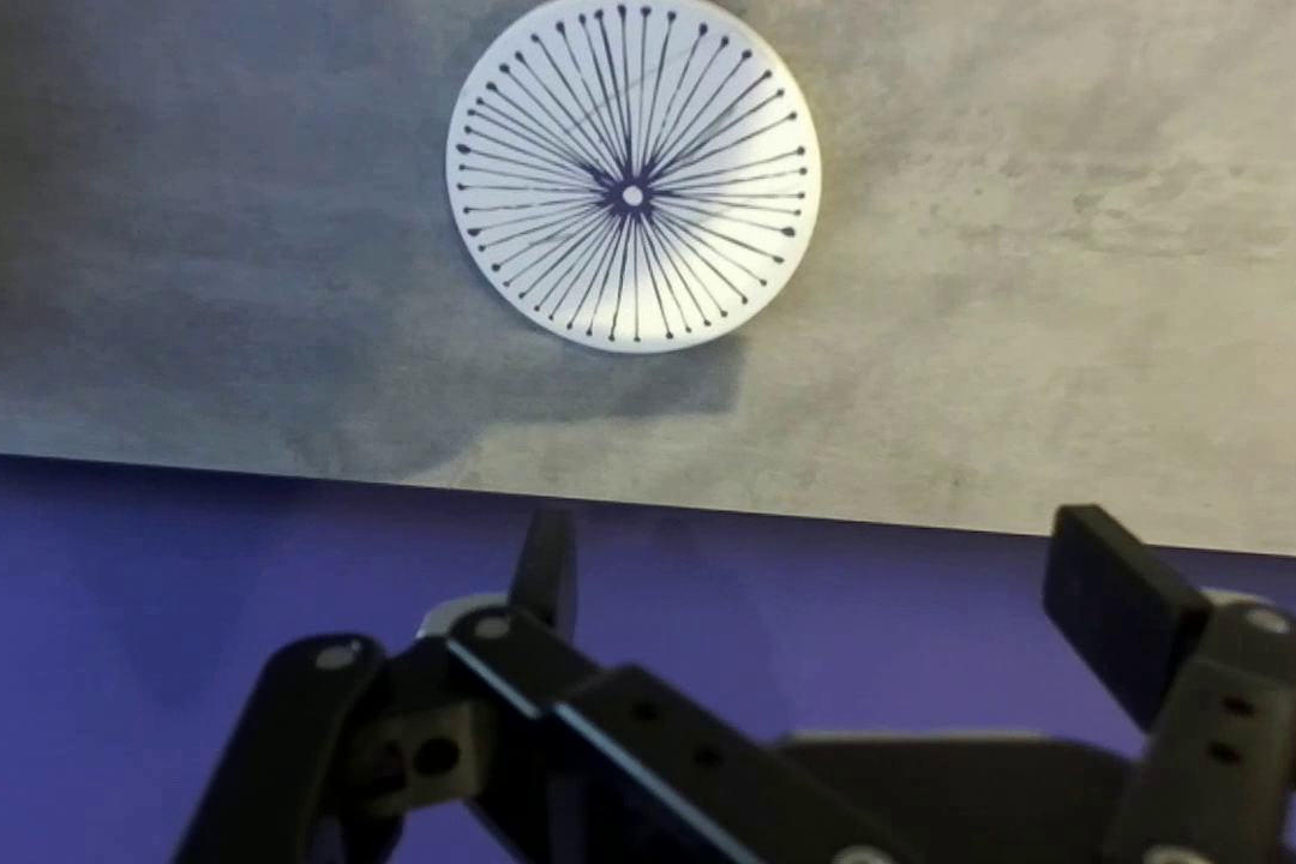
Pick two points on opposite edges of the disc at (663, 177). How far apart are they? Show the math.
Actual size: about 10.4 cm
Edges: (445, 177), (821, 177)
Size in the image = 821 - 445 = 376 px
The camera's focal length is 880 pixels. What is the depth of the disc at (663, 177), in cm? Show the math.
Distance from the camera = focal length * actual size / size in the image = 880 * 10.4 / 376 = 24.3 cm
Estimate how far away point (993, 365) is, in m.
0.279
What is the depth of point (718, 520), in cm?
34.6
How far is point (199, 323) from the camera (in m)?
0.293
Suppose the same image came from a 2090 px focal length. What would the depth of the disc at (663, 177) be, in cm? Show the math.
Distance from the camera = focal length * actual size / size in the image = 2090 * 10.4 / 376 = 57.8 cm
